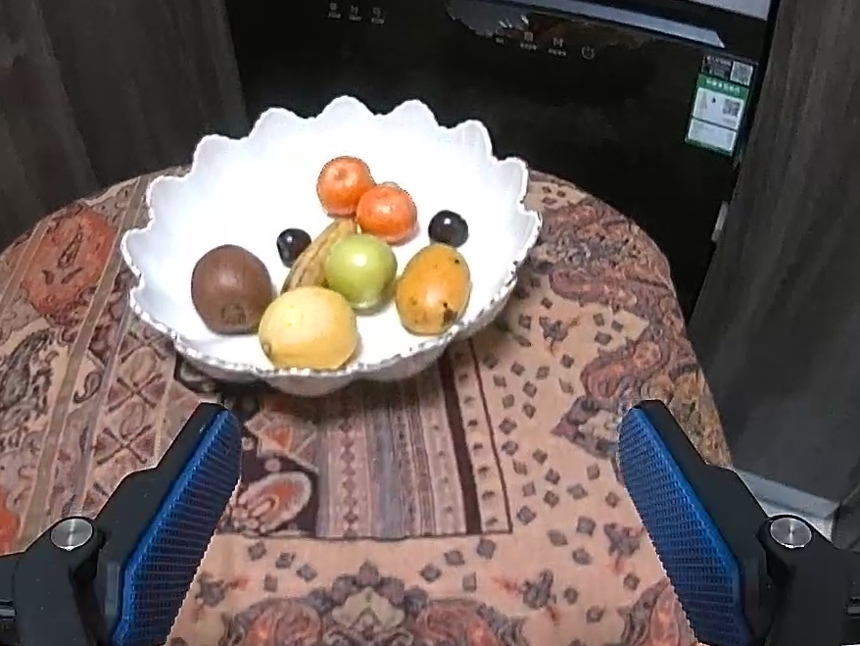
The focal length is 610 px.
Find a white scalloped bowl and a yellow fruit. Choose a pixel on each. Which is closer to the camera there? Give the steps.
White scalloped bowl: at (249, 187), depth ≈ 48.5 cm
Yellow fruit: at (309, 329), depth ≈ 33.7 cm
Comparison: 33.7 < 48.5
Closer: yellow fruit
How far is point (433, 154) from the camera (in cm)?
48.8
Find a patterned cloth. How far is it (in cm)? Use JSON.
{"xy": [428, 634], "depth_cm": 25.0}
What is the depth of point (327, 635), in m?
0.250
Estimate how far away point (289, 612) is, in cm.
26.0
